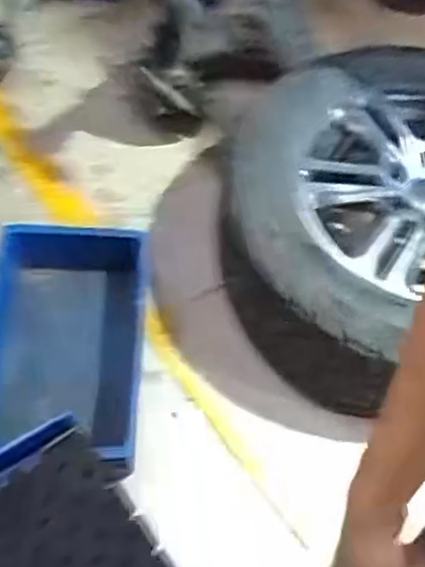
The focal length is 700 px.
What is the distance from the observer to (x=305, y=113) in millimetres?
1282

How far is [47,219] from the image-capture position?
1.489 m

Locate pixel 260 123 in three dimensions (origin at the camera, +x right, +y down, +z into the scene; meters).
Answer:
(0.084, -0.280, 1.266)

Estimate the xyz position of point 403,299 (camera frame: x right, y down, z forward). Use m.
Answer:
(0.300, 0.025, 1.109)

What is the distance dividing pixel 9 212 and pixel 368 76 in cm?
75.2

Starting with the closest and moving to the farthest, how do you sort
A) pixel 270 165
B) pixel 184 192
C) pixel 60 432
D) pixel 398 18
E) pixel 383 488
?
1. pixel 60 432
2. pixel 383 488
3. pixel 270 165
4. pixel 184 192
5. pixel 398 18

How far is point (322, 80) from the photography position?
1308 mm

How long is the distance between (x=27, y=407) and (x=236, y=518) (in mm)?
400

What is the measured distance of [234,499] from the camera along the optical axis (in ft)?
3.855

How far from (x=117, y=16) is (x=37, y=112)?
344 mm

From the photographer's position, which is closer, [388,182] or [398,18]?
[388,182]

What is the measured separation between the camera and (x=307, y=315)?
1091 mm

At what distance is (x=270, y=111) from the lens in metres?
1.281

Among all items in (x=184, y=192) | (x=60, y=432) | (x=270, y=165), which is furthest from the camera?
(x=184, y=192)

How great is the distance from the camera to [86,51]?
1.745 meters

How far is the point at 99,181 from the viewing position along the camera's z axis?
149.5 cm

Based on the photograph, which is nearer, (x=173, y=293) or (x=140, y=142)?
(x=173, y=293)

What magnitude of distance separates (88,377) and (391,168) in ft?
2.121

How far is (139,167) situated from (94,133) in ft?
0.374

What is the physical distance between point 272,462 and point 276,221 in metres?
0.417

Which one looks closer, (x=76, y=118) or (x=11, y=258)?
(x=11, y=258)

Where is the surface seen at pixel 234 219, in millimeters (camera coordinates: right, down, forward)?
(44, -127, 1432)

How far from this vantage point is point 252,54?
159.1 centimetres
